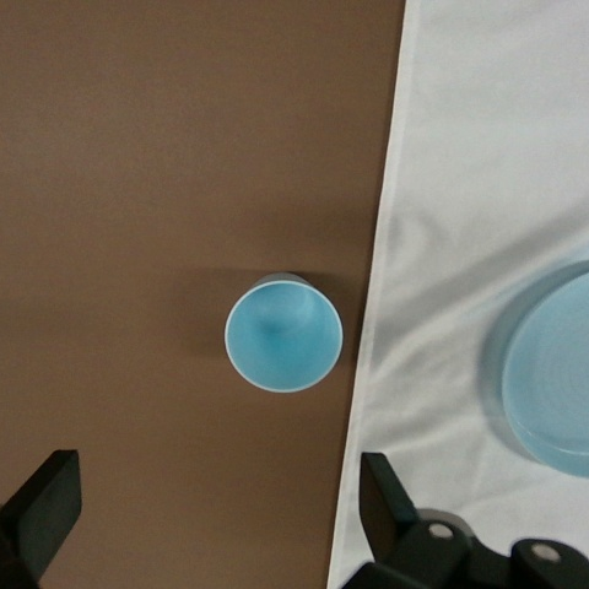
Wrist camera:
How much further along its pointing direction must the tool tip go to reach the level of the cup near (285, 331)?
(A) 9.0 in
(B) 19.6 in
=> (A) 9.0 in
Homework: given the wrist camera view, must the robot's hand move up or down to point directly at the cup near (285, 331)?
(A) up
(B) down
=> (A) up
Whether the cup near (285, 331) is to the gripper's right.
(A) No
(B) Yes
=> (B) Yes
